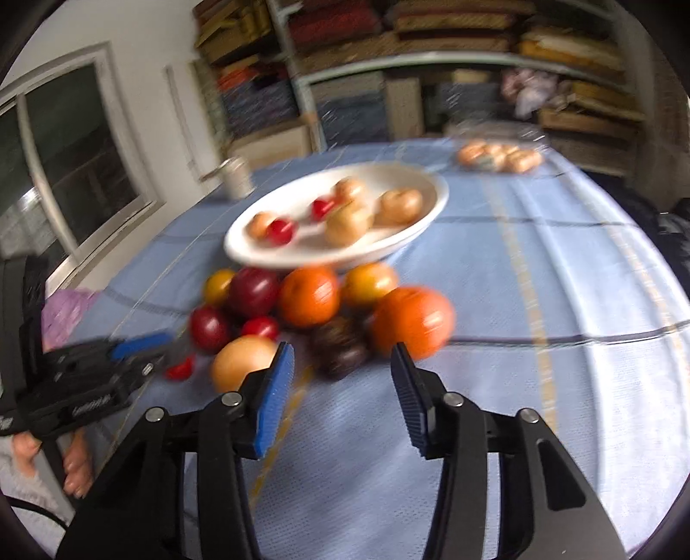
1. Does reaching the cherry tomato at pixel (281, 230) with the camera take a longer move than reaching the large orange at pixel (415, 315)?
yes
2. If something is placed just left of the large orange at pixel (415, 315) in the picture, is it on the side of the large orange at pixel (415, 315) that faces the cherry tomato at pixel (281, 230)?
yes
3. In the image, which direction should the cherry tomato at pixel (281, 230) be nudged to increase its distance from the large orange at pixel (415, 315), left or right?
left
